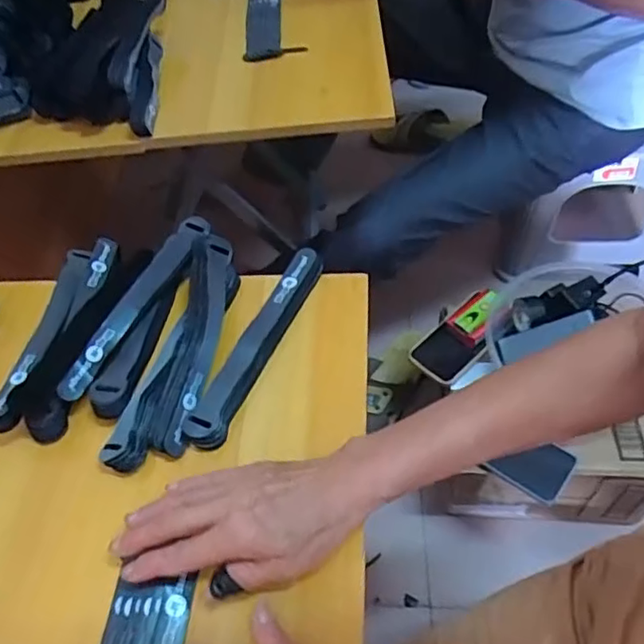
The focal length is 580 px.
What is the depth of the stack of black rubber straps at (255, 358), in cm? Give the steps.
Opposite edges: (309, 248), (195, 447)
Real size ≈ 18.9 cm
Size in the image = √((309 − 195)² + (447 − 248)²) = 229 px
Depth = focal length × real size / size in the image = 580 × 18.9 / 229 = 47.9 cm
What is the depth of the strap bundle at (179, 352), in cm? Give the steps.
Opposite edges: (227, 241), (118, 473)
Real size ≈ 20.8 cm
Size in the image = √((227 − 118)² + (473 − 241)²) = 256 px
Depth = focal length × real size / size in the image = 580 × 20.8 / 256 = 47.1 cm
